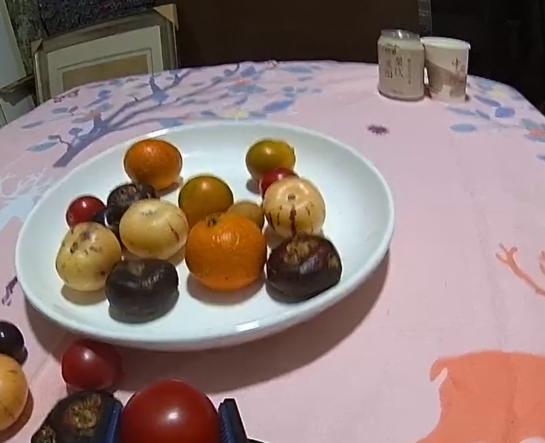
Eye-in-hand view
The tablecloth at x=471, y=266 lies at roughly 26.0 centimeters from the camera.
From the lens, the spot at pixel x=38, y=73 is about 149.1 centimeters away.
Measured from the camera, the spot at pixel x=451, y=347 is 20.6 centimeters away.
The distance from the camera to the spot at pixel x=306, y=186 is 26.6 centimeters.
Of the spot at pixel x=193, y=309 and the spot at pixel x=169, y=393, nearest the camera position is the spot at pixel x=169, y=393.
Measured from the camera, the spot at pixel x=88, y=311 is 22.5 centimeters away.
